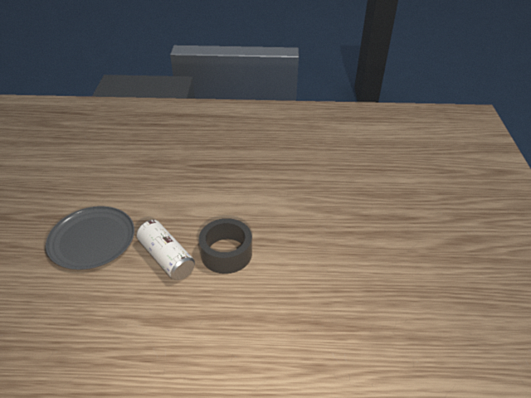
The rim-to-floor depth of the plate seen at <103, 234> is 1.0 cm.
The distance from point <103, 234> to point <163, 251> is 17.3 cm.
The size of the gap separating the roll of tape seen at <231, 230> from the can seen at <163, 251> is 2.0 cm.
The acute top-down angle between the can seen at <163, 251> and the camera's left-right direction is 50 degrees.
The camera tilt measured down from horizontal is 43 degrees.
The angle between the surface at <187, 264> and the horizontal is 88 degrees.
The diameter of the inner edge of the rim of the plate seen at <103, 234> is 16.8 cm.
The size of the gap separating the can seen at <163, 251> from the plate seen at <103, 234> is 1.5 cm.
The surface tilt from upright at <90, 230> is 90 degrees.
